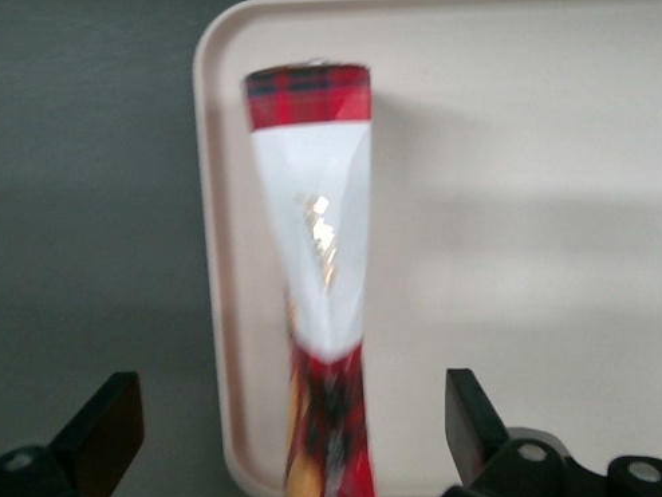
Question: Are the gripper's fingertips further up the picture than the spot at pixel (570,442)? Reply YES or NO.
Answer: YES

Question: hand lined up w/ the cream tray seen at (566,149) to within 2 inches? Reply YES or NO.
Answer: NO

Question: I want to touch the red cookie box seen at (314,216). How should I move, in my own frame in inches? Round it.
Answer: 0 right, 2 up and 0 forward

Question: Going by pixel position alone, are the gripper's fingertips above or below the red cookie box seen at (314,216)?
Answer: below

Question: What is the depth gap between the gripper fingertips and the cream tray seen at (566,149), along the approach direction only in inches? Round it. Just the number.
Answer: 5

